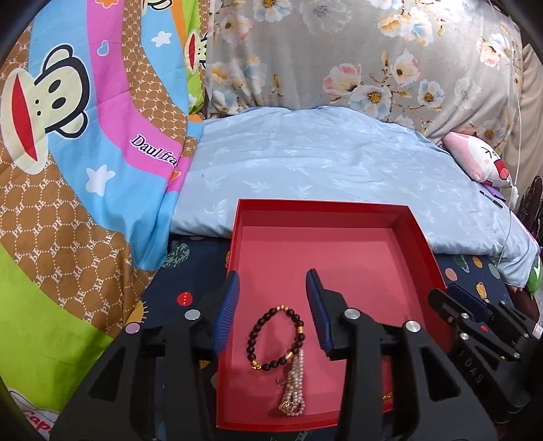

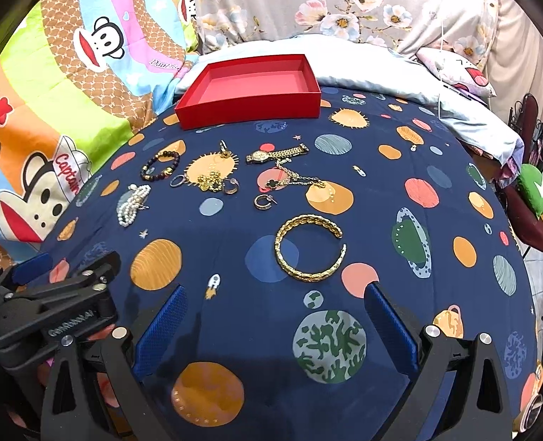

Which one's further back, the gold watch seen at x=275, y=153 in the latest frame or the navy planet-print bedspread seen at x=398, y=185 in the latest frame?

gold watch

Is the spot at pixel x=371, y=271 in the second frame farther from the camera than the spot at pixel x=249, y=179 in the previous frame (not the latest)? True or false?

False

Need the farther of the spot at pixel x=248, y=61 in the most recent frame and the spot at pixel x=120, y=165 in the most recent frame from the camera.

spot at pixel x=248, y=61 in the most recent frame

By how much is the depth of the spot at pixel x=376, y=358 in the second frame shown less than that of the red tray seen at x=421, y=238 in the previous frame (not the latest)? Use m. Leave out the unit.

0.111

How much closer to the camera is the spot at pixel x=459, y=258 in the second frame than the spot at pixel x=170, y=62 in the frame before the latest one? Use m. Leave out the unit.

0.263

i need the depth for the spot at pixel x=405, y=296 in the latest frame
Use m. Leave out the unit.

0.141

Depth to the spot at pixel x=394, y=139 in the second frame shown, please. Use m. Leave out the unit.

0.286

